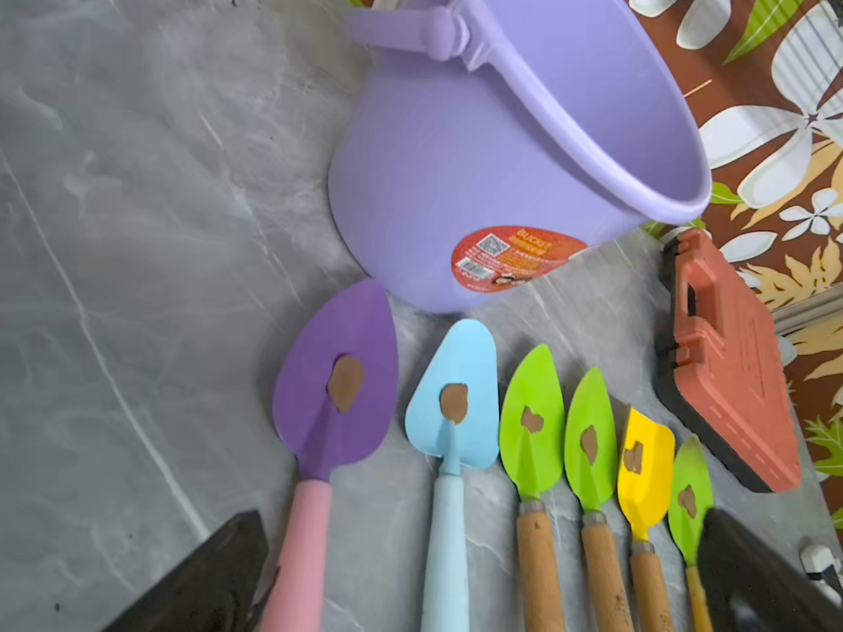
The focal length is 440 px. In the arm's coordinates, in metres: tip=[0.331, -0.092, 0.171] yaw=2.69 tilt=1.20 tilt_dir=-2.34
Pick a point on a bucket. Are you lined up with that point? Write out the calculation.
Bucket: pixel (429, 170)
Spot straight below the gripper: (252, 583)
Offset right in the image ~ 0.007 m
Offset up in the image ~ 0.158 m
Image right, in the arm's axes = (cos(yaw), sin(yaw)) = (cos(2.69), sin(2.69)) = (-0.900, 0.436)
Image up, in the arm's axes = (-sin(yaw), cos(yaw)) = (-0.436, -0.900)
Move = offset right * image right + offset up * image up = 0.007 * (-0.900, 0.436) + 0.158 * (-0.436, -0.900) = (-0.075, -0.139) m
Goal = tip + move = (0.331, -0.092) + (-0.075, -0.139) = (0.256, -0.231) m
Distance to move = sqrt((-0.075)**2 + (-0.139)**2) = 0.158 m
Lined up (within 0.02 m)? 0.158 >= 0.02, so no
